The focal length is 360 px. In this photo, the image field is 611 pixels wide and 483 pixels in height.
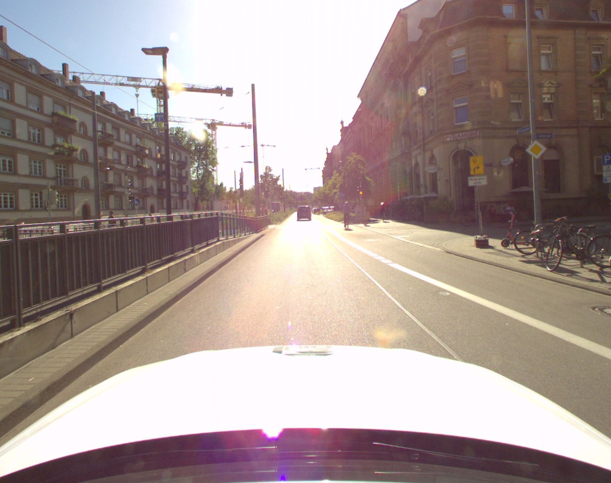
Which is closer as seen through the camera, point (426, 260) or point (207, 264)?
point (207, 264)

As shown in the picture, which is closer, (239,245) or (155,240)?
(155,240)

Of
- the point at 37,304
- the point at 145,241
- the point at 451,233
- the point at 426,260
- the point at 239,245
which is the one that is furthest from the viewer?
the point at 451,233

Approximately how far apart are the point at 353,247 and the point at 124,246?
8872mm

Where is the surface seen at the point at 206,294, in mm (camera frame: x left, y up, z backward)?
(1770, -917, -6528)

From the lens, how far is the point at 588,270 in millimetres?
7863

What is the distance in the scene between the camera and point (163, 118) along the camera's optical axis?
25.2ft

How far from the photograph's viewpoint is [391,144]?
40.4 meters

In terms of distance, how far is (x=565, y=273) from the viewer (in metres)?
7.73

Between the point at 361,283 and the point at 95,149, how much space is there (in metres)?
47.0

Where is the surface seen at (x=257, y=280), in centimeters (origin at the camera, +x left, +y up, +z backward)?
(102, -79, -777)

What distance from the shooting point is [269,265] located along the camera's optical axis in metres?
9.60

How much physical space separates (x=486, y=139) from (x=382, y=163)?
743 inches

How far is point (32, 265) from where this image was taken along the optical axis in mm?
3676

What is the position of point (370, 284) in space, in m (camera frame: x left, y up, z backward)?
(-1.25, -0.80, -7.24)

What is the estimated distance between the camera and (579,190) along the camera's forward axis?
25.4 meters

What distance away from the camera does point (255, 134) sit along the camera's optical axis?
23871 millimetres

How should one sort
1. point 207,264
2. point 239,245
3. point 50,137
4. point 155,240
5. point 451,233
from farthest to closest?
point 50,137
point 451,233
point 239,245
point 207,264
point 155,240

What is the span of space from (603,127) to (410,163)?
45.7ft

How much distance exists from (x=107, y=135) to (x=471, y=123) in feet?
143

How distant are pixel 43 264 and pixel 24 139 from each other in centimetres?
3803

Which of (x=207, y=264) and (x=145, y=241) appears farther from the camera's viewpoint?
(x=207, y=264)

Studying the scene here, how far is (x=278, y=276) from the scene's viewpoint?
8.10 metres
